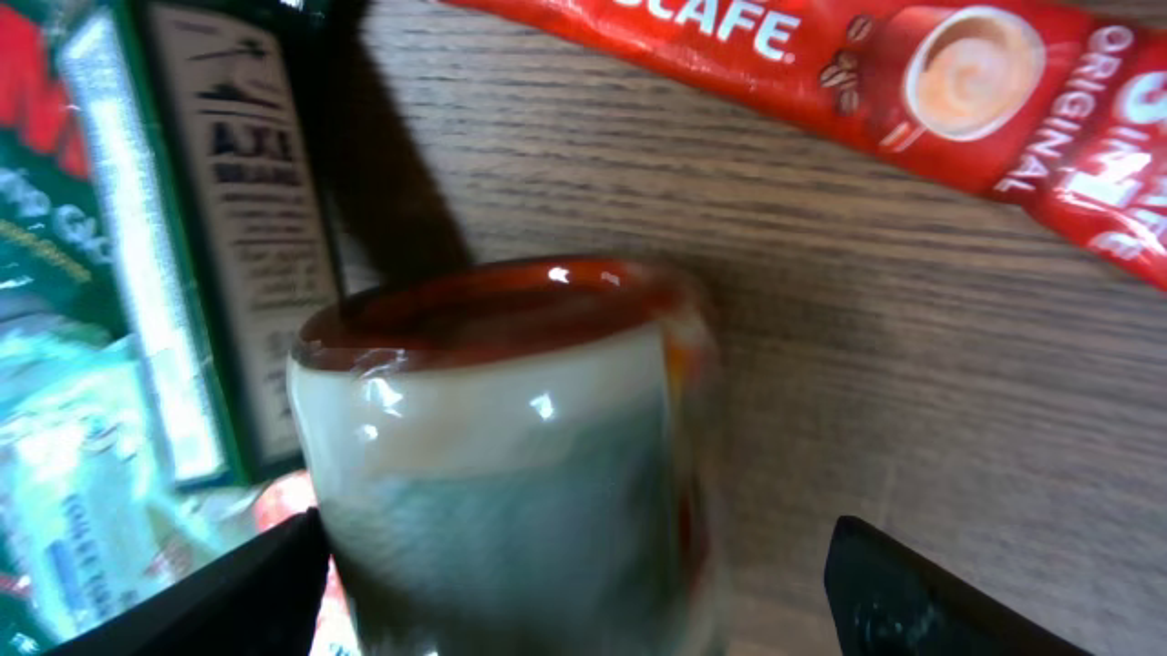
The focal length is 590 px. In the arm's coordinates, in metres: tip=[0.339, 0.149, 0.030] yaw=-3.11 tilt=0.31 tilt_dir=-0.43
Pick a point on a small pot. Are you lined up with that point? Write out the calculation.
Small pot: at (502, 456)
Spot straight below the gripper: (576, 542)
Error right in the image ≈ -0.003 m
Error up in the image ≈ 0.026 m
Image right, in the arm's axes = (cos(yaw), sin(yaw)) = (cos(-3.11), sin(-3.11)) = (-1.000, -0.032)
Image up, in the arm's axes = (-sin(yaw), cos(yaw)) = (0.032, -1.000)
Move = error right × image right + error up × image up = -0.003 × (-1.000, -0.032) + 0.026 × (0.032, -1.000) = (0.004, -0.026) m
Goal = tip + move = (0.339, 0.149) + (0.004, -0.026) = (0.343, 0.123) m
Length of the move = √(0.004² + (-0.026)²) = 0.026 m
Lined up (within 0.02 m)? 0.026 ≥ 0.02, so no
